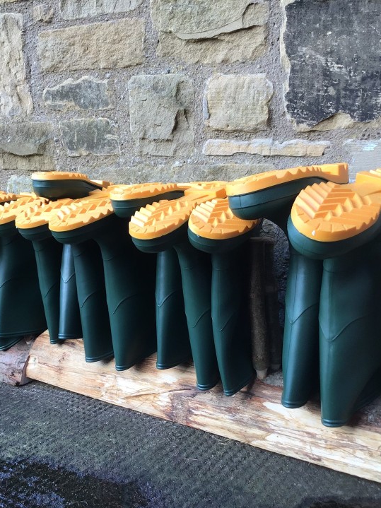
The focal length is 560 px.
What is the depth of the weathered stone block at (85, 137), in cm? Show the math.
Opposite edges: (60, 139), (118, 136)
Real size ~ 14.4 cm
Size in the image = sqrt((118 - 60)**2 + (139 - 136)**2) = 58 px
Depth = focal length * real size / size in the image = 560 * 14.4 / 58 = 139.0 cm
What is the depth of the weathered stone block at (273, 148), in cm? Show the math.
Opposite edges: (202, 148), (327, 148)
Real size ~ 25.1 cm
Size in the image = 327 - 202 = 125 px
Depth = focal length * real size / size in the image = 560 * 25.1 / 125 = 112.4 cm
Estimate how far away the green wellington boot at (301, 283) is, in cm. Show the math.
Opposite edges: (252, 175), (303, 405)
Real size ~ 33.7 cm
Size in the image = sqrt((303 - 252)**2 + (405 - 175)**2) = 236 px
Depth = focal length * real size / size in the image = 560 * 33.7 / 236 = 80.0 cm
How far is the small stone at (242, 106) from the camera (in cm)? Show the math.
Opposite edges: (203, 99), (270, 99)
Real size ~ 13.7 cm
Size in the image = 270 - 203 = 67 px
Depth = focal length * real size / size in the image = 560 * 13.7 / 67 = 114.5 cm
